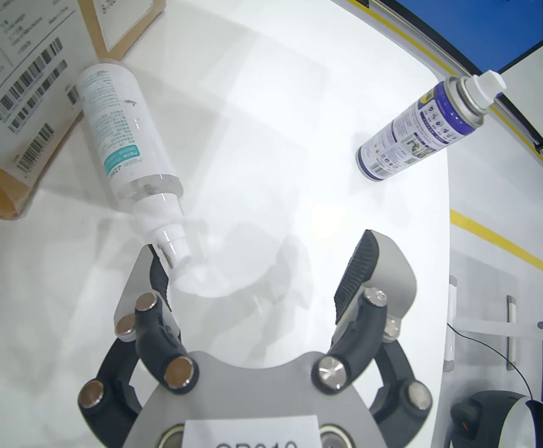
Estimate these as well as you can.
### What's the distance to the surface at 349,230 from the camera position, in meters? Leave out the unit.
0.197

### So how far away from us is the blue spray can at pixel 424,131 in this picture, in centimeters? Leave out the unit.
15.3

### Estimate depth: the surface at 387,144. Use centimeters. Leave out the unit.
18.3

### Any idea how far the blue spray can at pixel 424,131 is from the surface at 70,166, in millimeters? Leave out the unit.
266

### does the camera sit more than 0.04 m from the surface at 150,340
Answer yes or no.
yes

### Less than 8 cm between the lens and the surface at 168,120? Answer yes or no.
no

